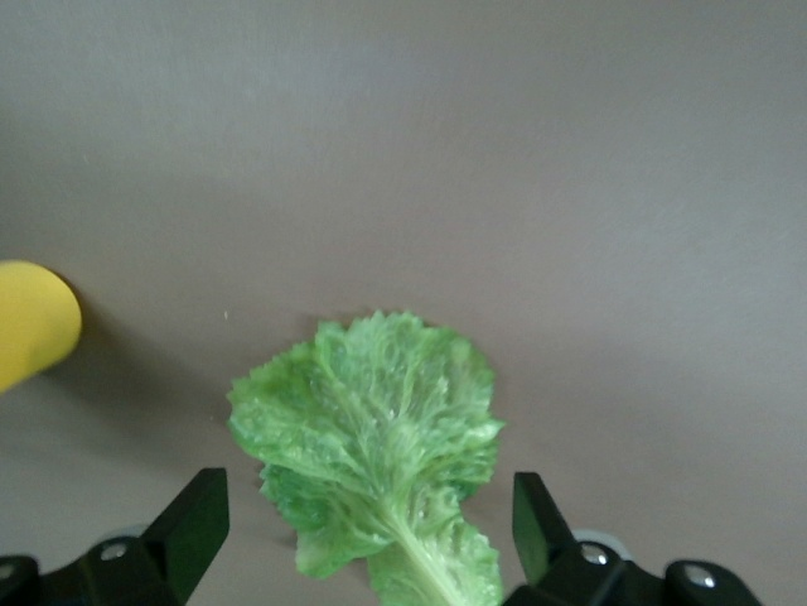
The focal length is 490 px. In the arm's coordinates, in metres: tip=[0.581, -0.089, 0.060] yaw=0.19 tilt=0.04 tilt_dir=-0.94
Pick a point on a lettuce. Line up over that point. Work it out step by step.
Lettuce: at (371, 428)
Where the gripper would land: (378, 431)
Offset right in the image ≈ -0.003 m
Offset up in the image ≈ 0.002 m
Image right, in the arm's axes = (cos(yaw), sin(yaw)) = (cos(0.19), sin(0.19)) = (0.982, 0.189)
Image up, in the arm's axes = (-sin(yaw), cos(yaw)) = (-0.189, 0.982)
Move = offset right × image right + offset up × image up = -0.003 × (0.982, 0.189) + 0.002 × (-0.189, 0.982) = (-0.003, 0.001) m
Goal = tip + move = (0.581, -0.089) + (-0.003, 0.001) = (0.578, -0.088) m
Length of the move = √((-0.003)² + 0.001²) = 0.003 m
Lined up before the move (within 0.02 m)? 0.003 < 0.02, so yes
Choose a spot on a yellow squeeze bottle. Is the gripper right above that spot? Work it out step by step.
Yellow squeeze bottle: at (40, 314)
Where the gripper would land: (378, 431)
Offset right in the image ≈ -0.129 m
Offset up in the image ≈ 0.053 m
Image right, in the arm's axes = (cos(yaw), sin(yaw)) = (cos(0.19), sin(0.19)) = (0.982, 0.189)
Image up, in the arm's axes = (-sin(yaw), cos(yaw)) = (-0.189, 0.982)
Move = offset right × image right + offset up × image up = -0.129 × (0.982, 0.189) + 0.053 × (-0.189, 0.982) = (-0.137, 0.028) m
Goal = tip + move = (0.581, -0.089) + (-0.137, 0.028) = (0.444, -0.061) m
Length of the move = √((-0.137)² + 0.028²) = 0.140 m
Lined up (within 0.02 m)? 0.140 ≥ 0.02, so no
